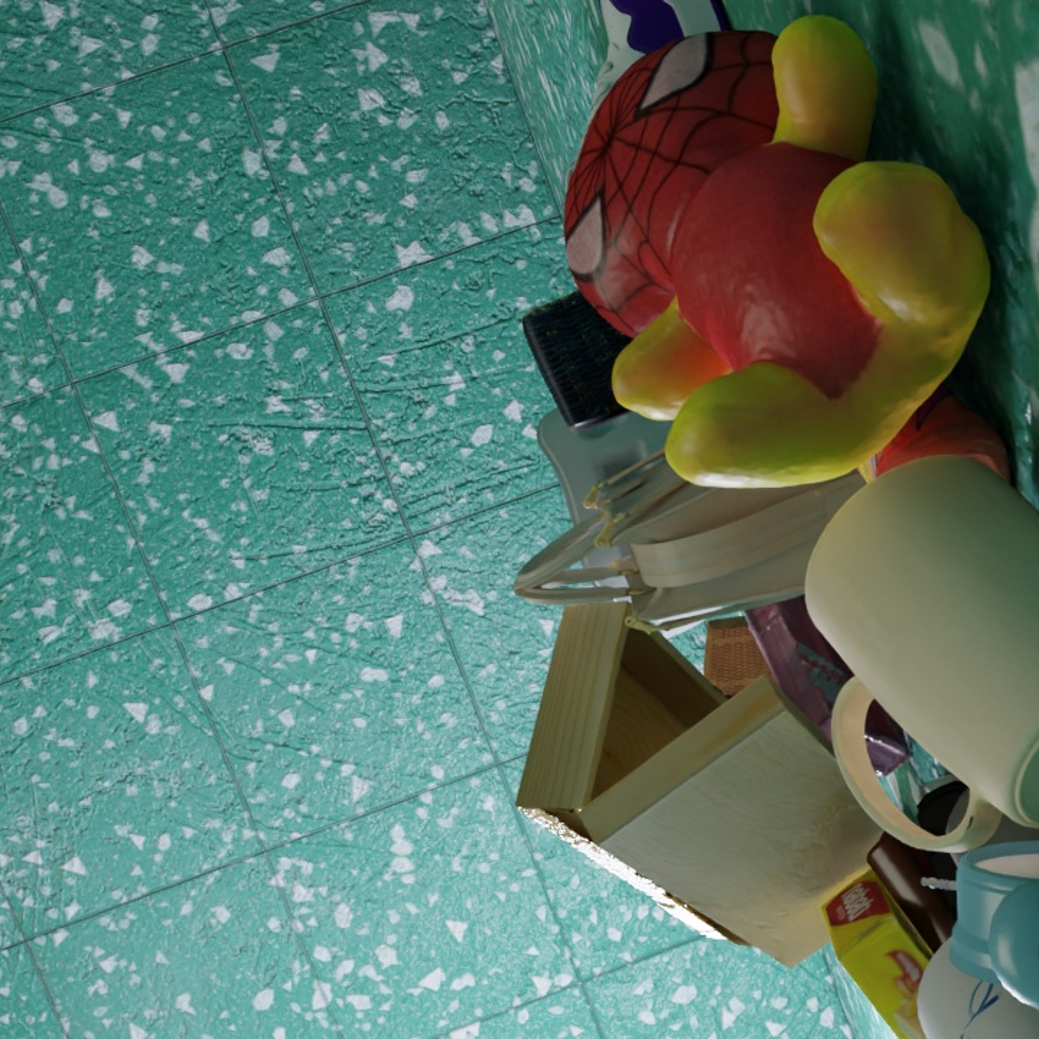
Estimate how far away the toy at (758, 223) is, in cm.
47.9
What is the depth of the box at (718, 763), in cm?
77.8
